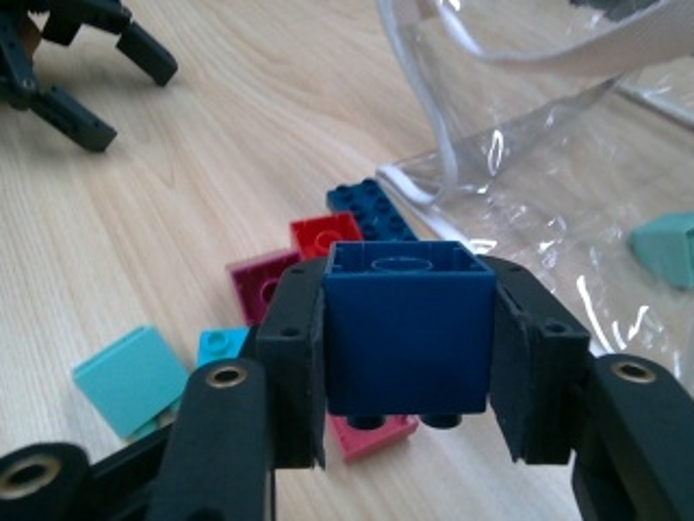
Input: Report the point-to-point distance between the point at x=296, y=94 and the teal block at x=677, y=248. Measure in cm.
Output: Around 27 centimeters.
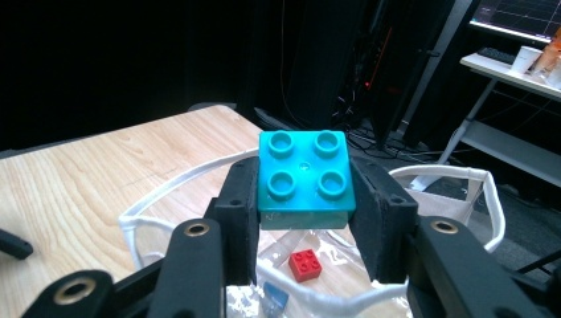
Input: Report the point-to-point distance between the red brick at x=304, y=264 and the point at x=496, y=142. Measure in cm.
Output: Around 180 centimeters.
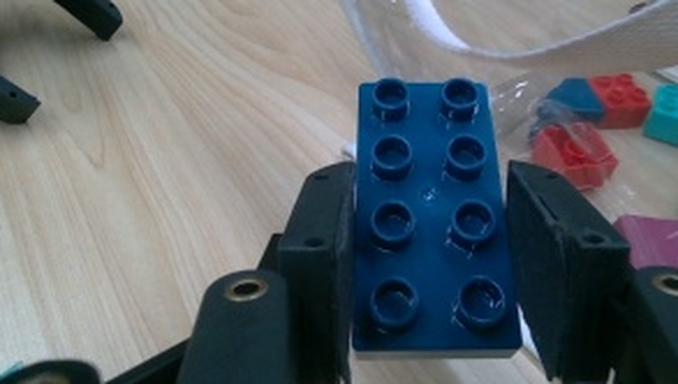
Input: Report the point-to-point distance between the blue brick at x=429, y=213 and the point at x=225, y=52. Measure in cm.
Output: Around 27 centimeters.
